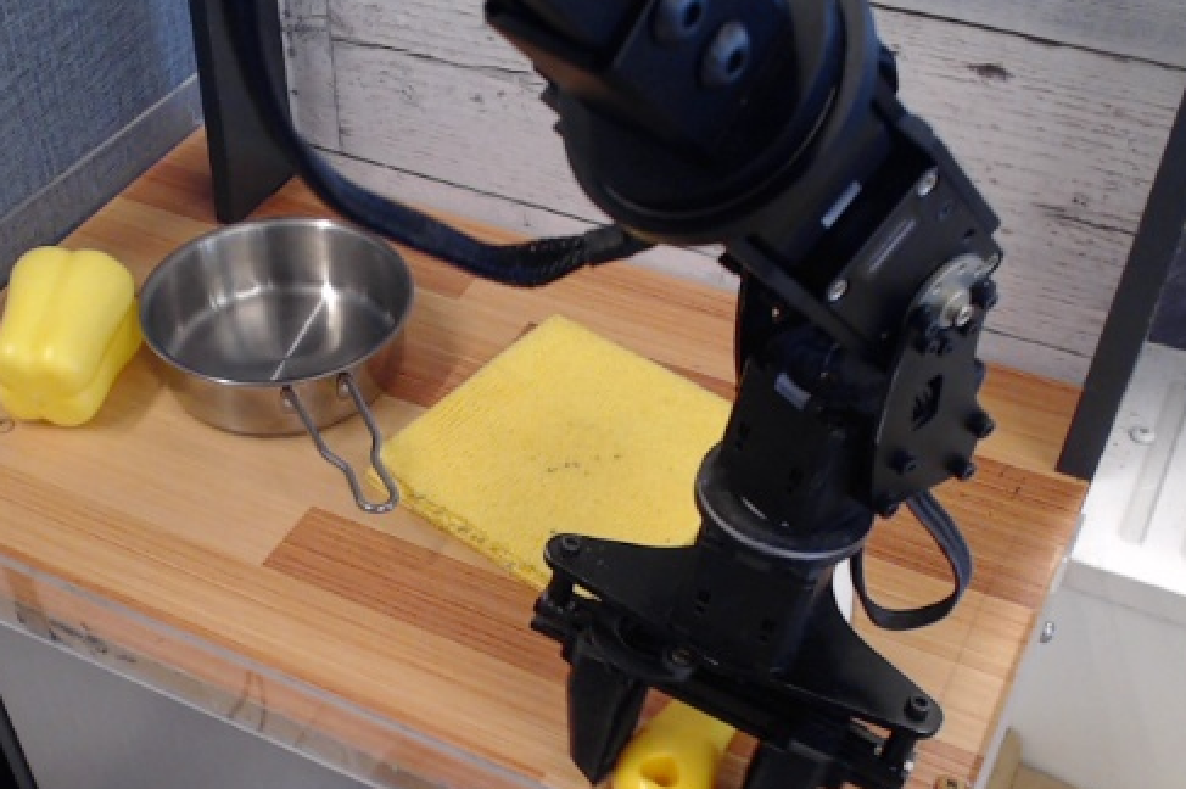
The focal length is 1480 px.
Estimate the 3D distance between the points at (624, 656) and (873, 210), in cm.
15.4
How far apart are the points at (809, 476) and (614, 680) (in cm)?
9.0
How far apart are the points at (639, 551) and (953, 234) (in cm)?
13.6
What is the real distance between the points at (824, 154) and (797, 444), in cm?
10.5
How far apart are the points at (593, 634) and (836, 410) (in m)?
0.10
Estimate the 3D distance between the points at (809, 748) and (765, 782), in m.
0.02
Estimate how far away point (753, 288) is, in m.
0.30
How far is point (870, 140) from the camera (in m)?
0.24
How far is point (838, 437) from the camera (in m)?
0.29
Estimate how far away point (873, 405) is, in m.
0.30
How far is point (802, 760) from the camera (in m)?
0.35
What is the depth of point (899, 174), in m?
0.24
